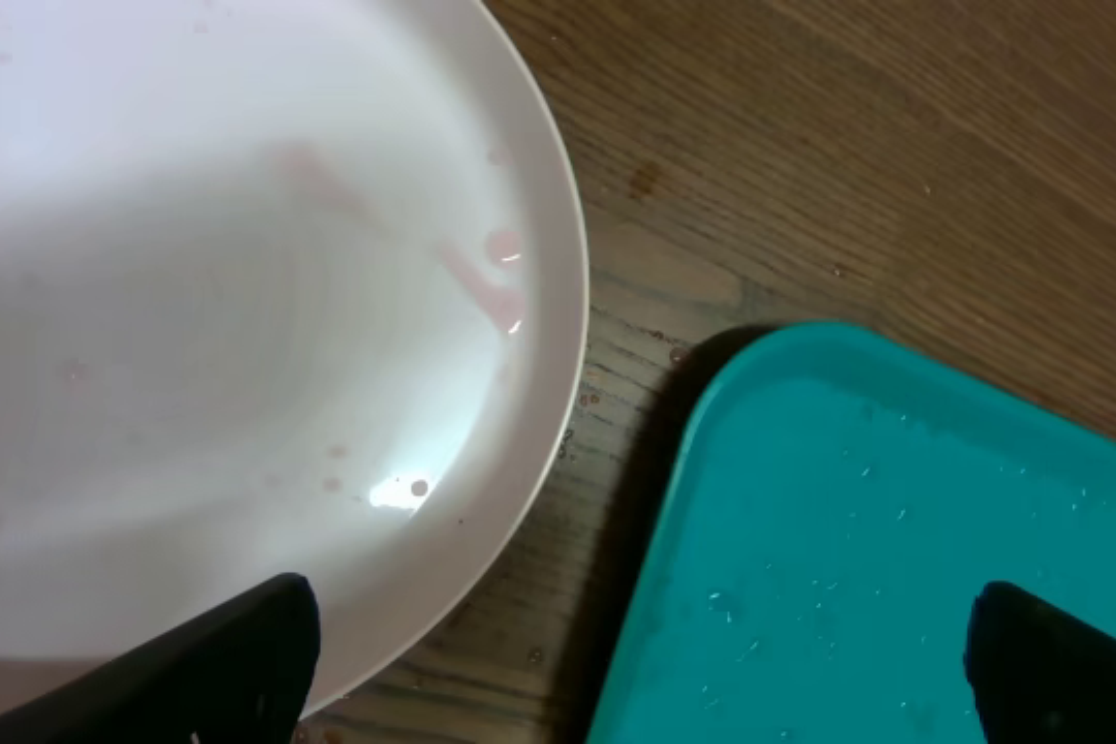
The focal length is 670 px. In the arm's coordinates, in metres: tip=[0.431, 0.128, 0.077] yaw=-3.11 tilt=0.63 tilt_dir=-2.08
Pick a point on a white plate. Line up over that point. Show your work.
White plate: at (284, 236)
Spot straight below the gripper: (521, 523)
Error right in the picture ≈ -0.059 m
Error up in the picture ≈ 0.070 m
Picture right, in the arm's axes = (cos(yaw), sin(yaw)) = (cos(-3.11), sin(-3.11)) = (-1.000, -0.032)
Picture up, in the arm's axes = (-sin(yaw), cos(yaw)) = (0.032, -1.000)
Move = error right * picture right + error up * picture up = -0.059 * (-1.000, -0.032) + 0.070 * (0.032, -1.000) = (0.061, -0.068) m
Goal = tip + move = (0.431, 0.128) + (0.061, -0.068) = (0.492, 0.060) m
Distance to move = sqrt(0.061^2 + (-0.068)^2) = 0.091 m
Lined up to begin with (within 0.02 m)? 0.091 >= 0.02, so no
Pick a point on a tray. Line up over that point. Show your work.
Tray: at (881, 486)
Spot straight below the gripper: (521, 523)
Error right in the picture ≈ 0.116 m
Error up in the picture ≈ 0.007 m
Picture right, in the arm's axes = (cos(yaw), sin(yaw)) = (cos(-3.11), sin(-3.11)) = (-1.000, -0.032)
Picture up, in the arm's axes = (-sin(yaw), cos(yaw)) = (0.032, -1.000)
Move = error right * picture right + error up * picture up = 0.116 * (-1.000, -0.032) + 0.007 * (0.032, -1.000) = (-0.116, -0.011) m
Goal = tip + move = (0.431, 0.128) + (-0.116, -0.011) = (0.315, 0.117) m
Distance to move = sqrt((-0.116)^2 + (-0.011)^2) = 0.117 m
Lined up to begin with (within 0.02 m)? 0.117 >= 0.02, so no
